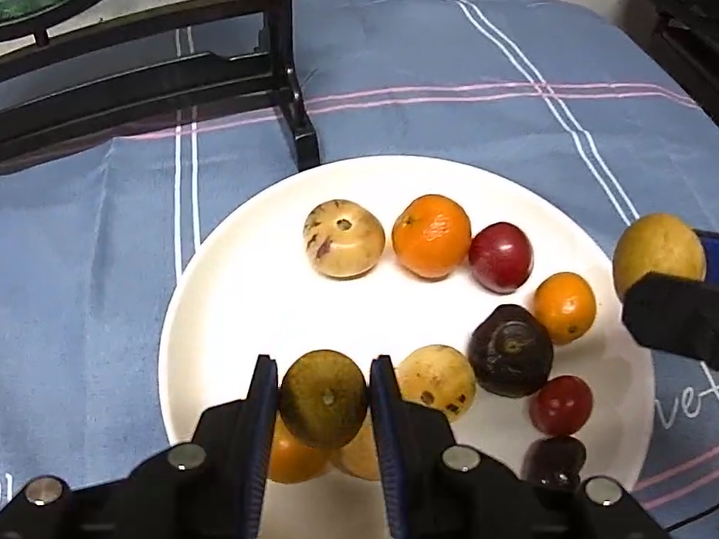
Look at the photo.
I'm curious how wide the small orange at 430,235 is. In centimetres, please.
Around 4 centimetres across.
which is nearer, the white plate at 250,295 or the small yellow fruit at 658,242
The small yellow fruit is in front.
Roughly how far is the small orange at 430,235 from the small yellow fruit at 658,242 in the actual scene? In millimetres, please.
Roughly 155 millimetres.
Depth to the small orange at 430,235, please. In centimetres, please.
Looks like 25 centimetres.
